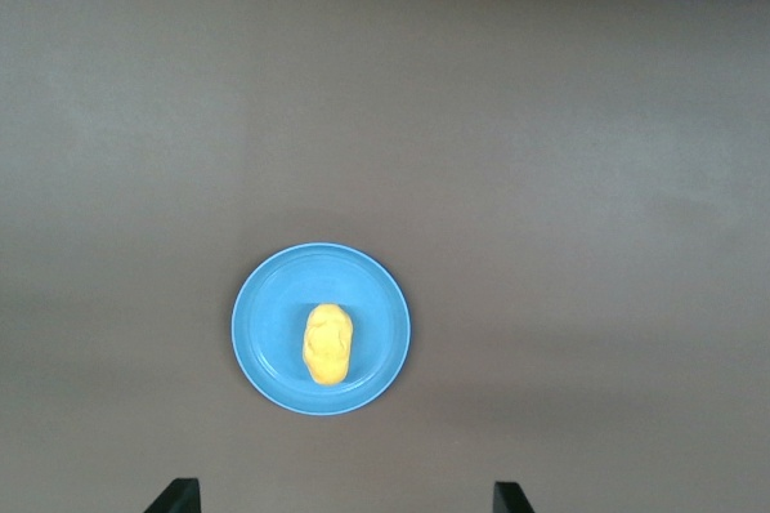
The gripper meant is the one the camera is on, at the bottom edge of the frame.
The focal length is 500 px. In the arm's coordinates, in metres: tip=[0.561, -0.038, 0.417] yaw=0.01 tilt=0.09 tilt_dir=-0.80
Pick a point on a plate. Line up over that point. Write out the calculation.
Plate: pixel (375, 303)
Going straight down, the gripper lands at: (349, 300)
Gap right in the image ~ 0.029 m
Gap up in the image ~ -0.004 m
Image right, in the arm's axes = (cos(yaw), sin(yaw)) = (cos(0.01), sin(0.01)) = (1.000, 0.010)
Image up, in the arm's axes = (-sin(yaw), cos(yaw)) = (-0.010, 1.000)
Move = gap right * image right + gap up * image up = 0.029 * (1.000, 0.010) + (-0.004) * (-0.010, 1.000) = (0.029, -0.004) m
New position = tip + move = (0.561, -0.038) + (0.029, -0.004) = (0.590, -0.042) m
Length of the move = sqrt(0.029**2 + (-0.004)**2) = 0.029 m
Lined up before the move (within 0.02 m)? 0.029 >= 0.02, so no
